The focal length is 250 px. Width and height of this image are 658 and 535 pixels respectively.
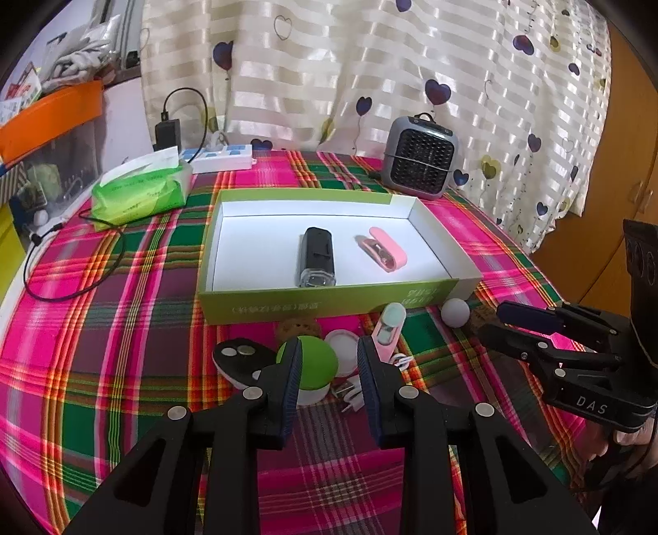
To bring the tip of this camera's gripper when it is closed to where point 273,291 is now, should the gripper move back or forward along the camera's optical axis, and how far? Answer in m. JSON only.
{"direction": "forward", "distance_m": 0.025}

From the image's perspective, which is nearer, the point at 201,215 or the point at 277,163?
the point at 201,215

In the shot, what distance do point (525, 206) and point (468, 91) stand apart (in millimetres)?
526

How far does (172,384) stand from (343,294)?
133 mm

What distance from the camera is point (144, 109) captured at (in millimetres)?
310

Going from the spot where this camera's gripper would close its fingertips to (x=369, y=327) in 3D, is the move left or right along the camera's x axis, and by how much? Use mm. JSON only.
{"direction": "right", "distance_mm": 31}

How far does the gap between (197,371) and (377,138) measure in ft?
1.816

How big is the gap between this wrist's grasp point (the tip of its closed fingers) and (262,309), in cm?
5.9

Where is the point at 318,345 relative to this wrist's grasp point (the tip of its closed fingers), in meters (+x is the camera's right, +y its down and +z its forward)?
(-0.005, 0.002, 0.005)

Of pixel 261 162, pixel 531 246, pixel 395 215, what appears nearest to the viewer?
pixel 395 215

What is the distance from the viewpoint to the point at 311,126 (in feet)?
1.487

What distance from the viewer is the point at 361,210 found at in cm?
30.2

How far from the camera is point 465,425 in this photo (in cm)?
6.2

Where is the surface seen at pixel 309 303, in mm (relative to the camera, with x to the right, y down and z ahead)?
(-14, 16, 173)

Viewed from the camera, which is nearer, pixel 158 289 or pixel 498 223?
pixel 158 289

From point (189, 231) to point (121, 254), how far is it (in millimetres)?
83

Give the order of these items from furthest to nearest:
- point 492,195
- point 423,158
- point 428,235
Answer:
point 492,195, point 423,158, point 428,235

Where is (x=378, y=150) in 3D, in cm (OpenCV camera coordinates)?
(11.6, -29.8, 52.6)

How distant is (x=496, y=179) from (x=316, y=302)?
0.733 m

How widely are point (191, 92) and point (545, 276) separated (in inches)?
27.87

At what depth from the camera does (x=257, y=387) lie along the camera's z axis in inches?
3.18

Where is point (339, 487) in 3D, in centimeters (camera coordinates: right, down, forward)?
(0.6, 11.6, 10.6)

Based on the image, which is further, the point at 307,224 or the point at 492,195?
the point at 492,195

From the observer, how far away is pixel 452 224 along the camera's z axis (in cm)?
35.9

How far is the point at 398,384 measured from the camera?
8.5 centimetres

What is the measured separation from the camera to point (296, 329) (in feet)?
0.509

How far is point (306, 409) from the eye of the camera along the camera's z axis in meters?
0.140
